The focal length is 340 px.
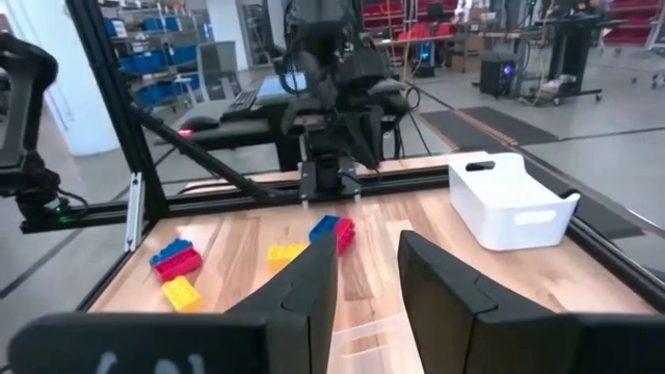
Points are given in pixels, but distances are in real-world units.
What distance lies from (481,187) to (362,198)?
0.767ft

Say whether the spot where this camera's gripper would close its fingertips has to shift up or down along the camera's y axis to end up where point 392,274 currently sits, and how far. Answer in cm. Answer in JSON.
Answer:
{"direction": "down", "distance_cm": 10.5}

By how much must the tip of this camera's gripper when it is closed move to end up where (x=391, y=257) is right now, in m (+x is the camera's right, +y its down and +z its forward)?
(0.073, 0.087, 0.412)

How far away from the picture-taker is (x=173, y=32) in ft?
14.98

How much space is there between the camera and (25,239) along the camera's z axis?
7.560 feet

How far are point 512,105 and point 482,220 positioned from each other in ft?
15.15

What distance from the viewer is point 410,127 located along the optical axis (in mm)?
3942

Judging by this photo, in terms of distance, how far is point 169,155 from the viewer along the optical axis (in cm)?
376.9

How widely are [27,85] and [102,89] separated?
0.19 m

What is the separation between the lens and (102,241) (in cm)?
219.2

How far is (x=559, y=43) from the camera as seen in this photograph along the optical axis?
4378 millimetres

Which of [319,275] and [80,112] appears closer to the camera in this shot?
[319,275]

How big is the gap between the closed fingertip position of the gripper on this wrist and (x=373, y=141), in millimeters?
342

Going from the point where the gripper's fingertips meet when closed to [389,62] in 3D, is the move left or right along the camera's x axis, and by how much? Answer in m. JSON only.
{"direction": "right", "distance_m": 0.055}

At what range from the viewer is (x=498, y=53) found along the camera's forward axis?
15.952 ft

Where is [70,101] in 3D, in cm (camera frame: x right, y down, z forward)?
(-285.8, -94.3, 354.0)

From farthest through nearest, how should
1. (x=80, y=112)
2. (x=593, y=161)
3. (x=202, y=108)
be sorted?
(x=80, y=112), (x=593, y=161), (x=202, y=108)

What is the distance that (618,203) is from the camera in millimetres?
2186

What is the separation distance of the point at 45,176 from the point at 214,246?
1.320 ft

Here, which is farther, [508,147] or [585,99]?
[585,99]

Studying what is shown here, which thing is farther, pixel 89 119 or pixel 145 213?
pixel 89 119

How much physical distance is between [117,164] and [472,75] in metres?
5.17

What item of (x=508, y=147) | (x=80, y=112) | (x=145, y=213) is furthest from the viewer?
(x=80, y=112)

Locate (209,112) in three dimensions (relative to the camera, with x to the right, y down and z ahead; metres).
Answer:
(-0.454, -0.272, 1.186)

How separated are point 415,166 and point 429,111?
401.9 cm

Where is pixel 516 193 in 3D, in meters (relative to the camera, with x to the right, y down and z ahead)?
(0.328, 0.008, 0.608)

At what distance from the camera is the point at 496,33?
15.944 ft
